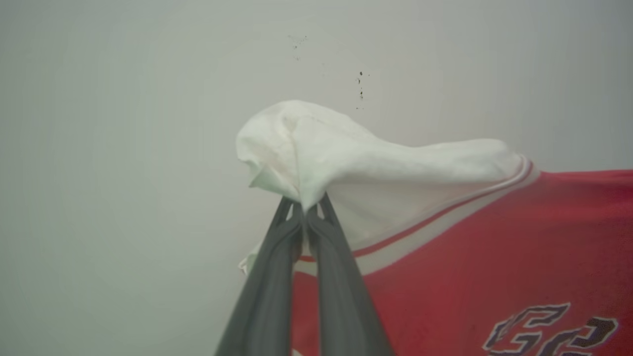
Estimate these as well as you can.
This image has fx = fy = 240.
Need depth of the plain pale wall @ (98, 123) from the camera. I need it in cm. 31.4
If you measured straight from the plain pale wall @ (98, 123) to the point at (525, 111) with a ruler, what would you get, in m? 0.642
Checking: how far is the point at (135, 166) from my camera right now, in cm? 31.4
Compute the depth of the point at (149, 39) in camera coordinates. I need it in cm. 33.1
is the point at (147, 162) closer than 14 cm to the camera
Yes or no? No.
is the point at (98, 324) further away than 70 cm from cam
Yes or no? No.
